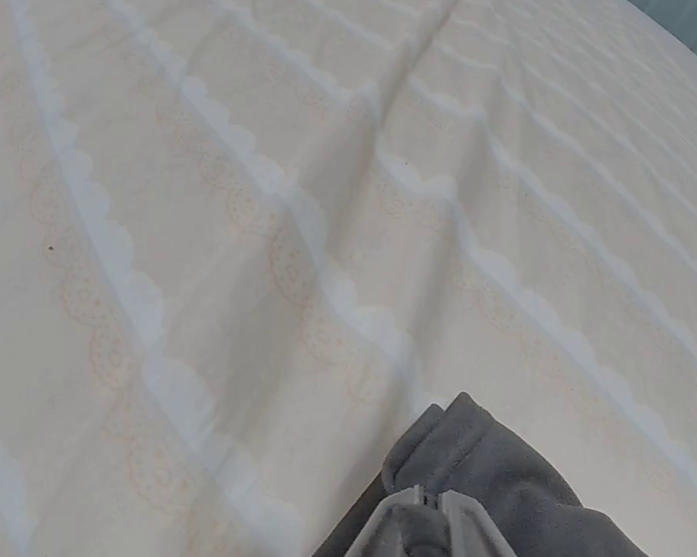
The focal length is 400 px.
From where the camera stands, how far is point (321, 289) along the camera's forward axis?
0.545 feet

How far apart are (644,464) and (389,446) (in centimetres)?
12.8

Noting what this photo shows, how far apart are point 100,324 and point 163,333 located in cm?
2.5

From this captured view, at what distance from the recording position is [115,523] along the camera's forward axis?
107 mm

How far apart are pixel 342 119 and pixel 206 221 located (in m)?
0.09

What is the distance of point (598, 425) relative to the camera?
5.99 inches

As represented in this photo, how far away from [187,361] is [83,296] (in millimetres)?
60

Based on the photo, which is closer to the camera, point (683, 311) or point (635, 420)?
point (635, 420)

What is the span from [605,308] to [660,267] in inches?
3.09

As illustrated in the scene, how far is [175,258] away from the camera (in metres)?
0.16

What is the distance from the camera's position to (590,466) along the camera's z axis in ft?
0.47

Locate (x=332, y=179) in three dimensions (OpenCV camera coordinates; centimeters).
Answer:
(-0.8, -4.5, 18.0)

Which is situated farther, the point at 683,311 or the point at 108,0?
the point at 108,0

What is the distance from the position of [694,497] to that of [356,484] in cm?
17.5

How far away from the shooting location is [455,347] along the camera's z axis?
0.16m

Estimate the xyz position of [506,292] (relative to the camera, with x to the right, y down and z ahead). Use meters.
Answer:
(0.076, 0.007, 0.182)

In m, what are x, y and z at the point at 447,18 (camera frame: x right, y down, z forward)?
(0.090, -0.263, 0.352)

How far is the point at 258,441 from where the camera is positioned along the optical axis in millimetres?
130

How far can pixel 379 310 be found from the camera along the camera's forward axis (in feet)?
0.54

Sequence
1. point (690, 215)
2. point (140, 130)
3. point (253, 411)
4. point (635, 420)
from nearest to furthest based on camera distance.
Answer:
point (253, 411)
point (635, 420)
point (140, 130)
point (690, 215)

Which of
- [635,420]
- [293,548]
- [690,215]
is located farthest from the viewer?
[690,215]

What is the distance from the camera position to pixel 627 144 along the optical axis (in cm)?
29.6

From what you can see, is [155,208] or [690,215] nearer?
[155,208]
